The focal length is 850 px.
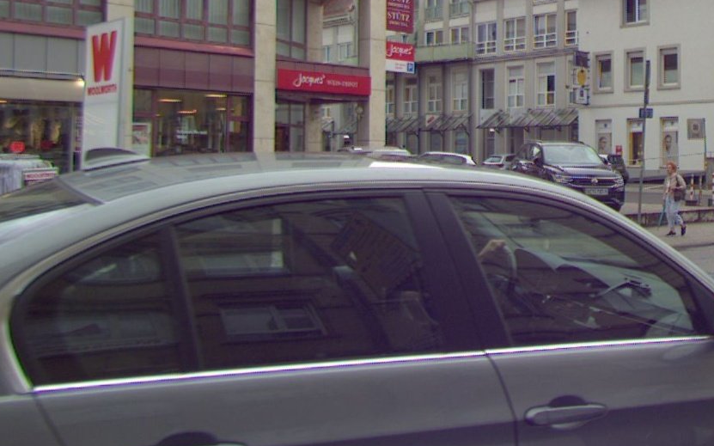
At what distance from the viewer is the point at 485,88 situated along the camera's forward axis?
5471cm

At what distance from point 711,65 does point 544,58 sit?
12434 millimetres

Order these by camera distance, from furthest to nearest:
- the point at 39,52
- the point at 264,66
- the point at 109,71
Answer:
the point at 264,66, the point at 39,52, the point at 109,71

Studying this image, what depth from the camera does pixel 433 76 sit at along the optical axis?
57357 mm

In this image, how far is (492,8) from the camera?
52293 millimetres

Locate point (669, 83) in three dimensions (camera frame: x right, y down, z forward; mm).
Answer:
(15932, -6732, 41065)

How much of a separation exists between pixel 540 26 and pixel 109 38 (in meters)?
38.8

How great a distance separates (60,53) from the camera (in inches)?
908

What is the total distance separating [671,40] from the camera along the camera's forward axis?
41.0m

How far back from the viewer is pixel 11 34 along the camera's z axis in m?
22.4

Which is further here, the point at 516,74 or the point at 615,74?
the point at 516,74

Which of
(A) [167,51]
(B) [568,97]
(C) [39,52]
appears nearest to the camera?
(C) [39,52]

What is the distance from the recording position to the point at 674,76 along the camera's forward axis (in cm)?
4079

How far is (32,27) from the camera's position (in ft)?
74.3

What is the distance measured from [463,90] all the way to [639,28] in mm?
14810

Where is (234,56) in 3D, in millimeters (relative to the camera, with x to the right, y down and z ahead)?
(-3488, -4751, 25895)

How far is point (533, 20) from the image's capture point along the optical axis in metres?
50.0

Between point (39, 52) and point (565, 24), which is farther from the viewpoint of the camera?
point (565, 24)

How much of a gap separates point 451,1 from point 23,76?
37.9 meters

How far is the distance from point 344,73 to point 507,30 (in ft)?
86.6

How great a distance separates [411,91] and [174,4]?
35.2 meters

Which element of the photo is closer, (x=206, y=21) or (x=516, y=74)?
(x=206, y=21)

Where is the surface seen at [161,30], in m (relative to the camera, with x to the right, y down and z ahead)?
(-5.27, -5.18, 24.78)
